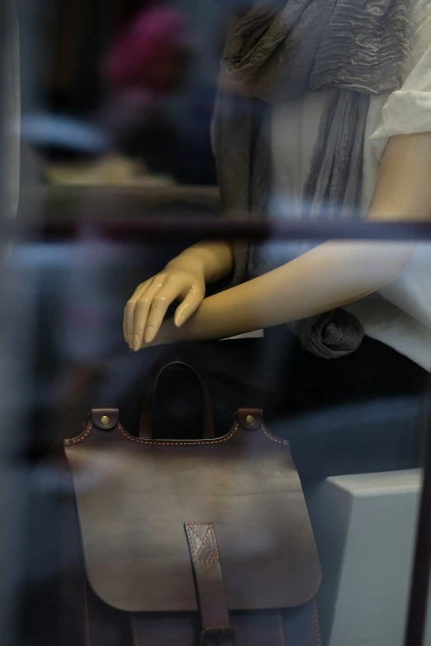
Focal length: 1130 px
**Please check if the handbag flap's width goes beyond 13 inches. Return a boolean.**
false

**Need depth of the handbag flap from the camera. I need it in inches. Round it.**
~46 inches

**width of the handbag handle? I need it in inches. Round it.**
~3 inches

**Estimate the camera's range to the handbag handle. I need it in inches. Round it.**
~47 inches

